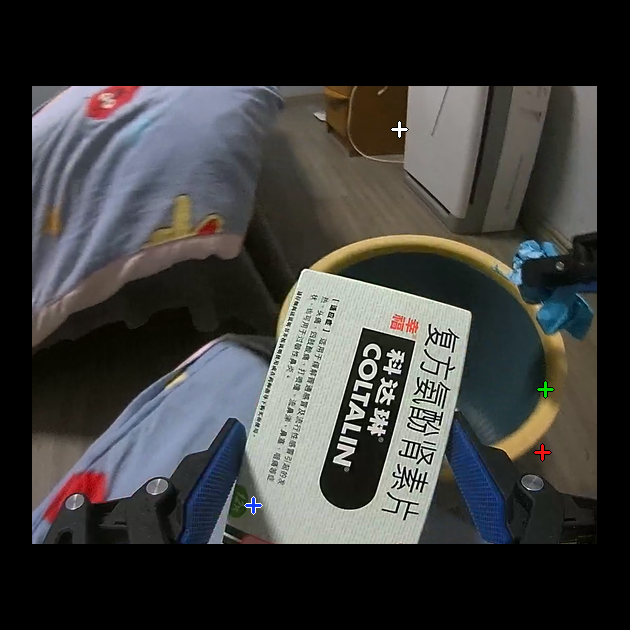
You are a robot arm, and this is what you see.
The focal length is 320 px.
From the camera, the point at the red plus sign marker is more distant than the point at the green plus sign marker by 18.1 cm.
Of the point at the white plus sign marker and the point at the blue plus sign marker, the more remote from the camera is the point at the white plus sign marker.
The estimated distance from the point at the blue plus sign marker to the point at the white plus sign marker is 138.6 cm.
